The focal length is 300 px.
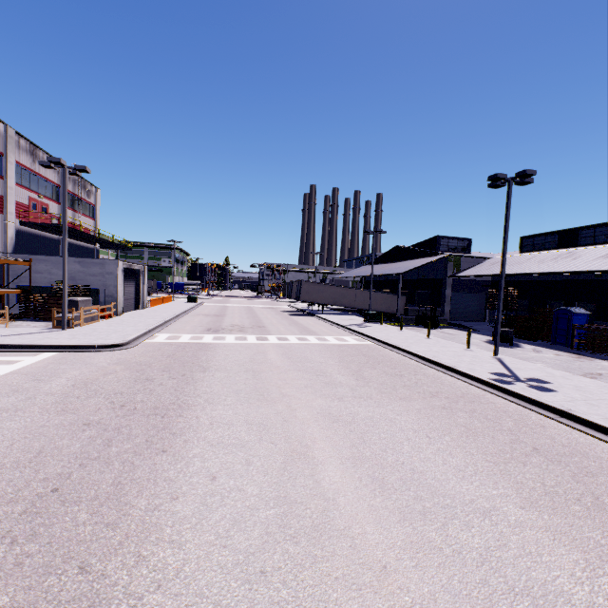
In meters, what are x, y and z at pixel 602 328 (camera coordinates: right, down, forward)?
(19.90, 1.61, 20.25)

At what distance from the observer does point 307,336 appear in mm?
22359

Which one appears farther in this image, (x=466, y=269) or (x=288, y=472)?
(x=466, y=269)

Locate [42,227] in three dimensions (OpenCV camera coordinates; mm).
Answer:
(-24604, -7189, 28578)

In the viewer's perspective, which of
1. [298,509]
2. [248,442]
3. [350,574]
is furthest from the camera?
[248,442]

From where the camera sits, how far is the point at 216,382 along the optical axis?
436 inches

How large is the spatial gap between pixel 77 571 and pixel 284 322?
26829 millimetres

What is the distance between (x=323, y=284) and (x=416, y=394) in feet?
98.7

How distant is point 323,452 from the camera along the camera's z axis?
6.69m

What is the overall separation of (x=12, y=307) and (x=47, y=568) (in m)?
29.0

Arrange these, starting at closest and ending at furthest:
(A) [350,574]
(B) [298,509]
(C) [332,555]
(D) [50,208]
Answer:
(A) [350,574]
(C) [332,555]
(B) [298,509]
(D) [50,208]

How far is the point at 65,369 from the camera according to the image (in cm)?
1176

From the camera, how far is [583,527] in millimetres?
4848

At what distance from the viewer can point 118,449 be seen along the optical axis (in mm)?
6402

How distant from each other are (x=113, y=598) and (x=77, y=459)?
11.4 ft

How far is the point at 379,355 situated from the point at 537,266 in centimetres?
1929

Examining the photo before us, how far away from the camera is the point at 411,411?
9227 millimetres

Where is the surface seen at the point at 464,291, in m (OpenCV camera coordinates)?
(18.74, -1.50, 35.59)

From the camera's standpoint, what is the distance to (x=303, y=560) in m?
4.02

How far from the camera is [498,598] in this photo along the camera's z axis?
143 inches

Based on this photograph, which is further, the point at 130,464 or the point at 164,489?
the point at 130,464

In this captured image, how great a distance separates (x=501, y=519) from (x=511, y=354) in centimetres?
1663

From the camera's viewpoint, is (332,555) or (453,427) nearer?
(332,555)
